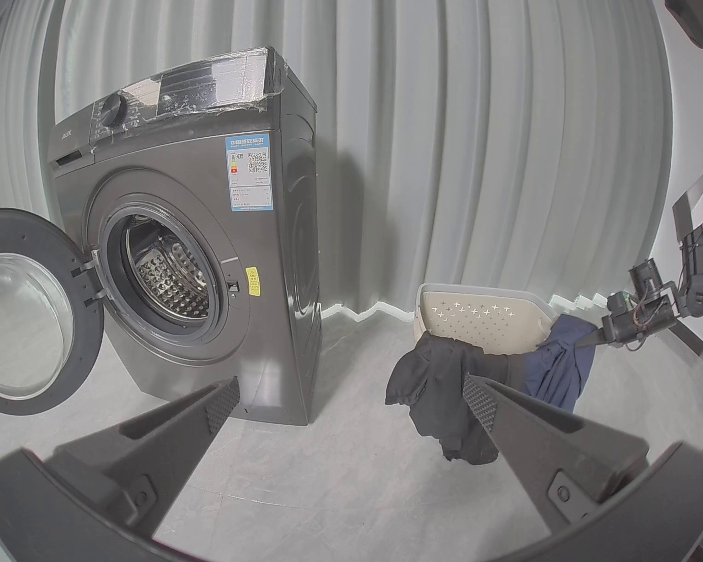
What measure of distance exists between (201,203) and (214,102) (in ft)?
0.506

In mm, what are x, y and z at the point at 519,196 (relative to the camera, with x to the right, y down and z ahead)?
(750, -363, 896)

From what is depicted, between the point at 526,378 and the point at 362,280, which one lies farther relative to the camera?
the point at 362,280

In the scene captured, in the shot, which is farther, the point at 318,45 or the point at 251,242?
the point at 318,45

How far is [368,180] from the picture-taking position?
0.817 metres

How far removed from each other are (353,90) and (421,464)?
117.2 cm

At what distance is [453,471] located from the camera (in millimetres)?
504

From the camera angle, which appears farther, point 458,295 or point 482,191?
point 482,191

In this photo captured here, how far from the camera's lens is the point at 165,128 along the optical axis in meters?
0.262

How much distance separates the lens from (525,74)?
60.3 cm

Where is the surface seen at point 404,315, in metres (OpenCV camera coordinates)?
(0.249, 0.164, 1.110)

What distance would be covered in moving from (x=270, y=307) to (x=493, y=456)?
2.225ft

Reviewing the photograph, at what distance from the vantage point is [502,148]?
78.5 centimetres

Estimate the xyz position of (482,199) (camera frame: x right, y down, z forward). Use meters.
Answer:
(0.565, -0.343, 0.919)

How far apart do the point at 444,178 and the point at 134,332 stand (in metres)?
1.156

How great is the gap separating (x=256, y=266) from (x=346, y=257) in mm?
646

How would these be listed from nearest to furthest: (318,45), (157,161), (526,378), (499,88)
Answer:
(157,161)
(526,378)
(318,45)
(499,88)

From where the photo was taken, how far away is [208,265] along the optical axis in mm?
381

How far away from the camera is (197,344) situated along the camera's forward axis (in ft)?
1.555

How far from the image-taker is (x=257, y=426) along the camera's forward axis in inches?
24.23

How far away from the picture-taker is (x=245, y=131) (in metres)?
0.276

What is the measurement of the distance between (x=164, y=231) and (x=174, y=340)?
16.42 inches

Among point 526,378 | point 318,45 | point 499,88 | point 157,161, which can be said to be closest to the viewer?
point 157,161
